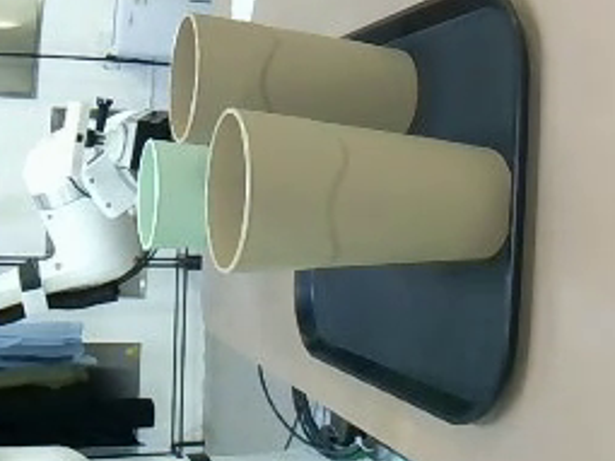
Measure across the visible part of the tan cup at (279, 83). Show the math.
Real size ≈ 17.0 cm
Opposite edges: (171, 78), (414, 90)
Size in pixels = √((414 - 171)² + (90 - 78)²) = 243 px
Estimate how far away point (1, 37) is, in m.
4.173
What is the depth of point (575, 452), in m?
0.424
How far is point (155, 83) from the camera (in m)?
4.418
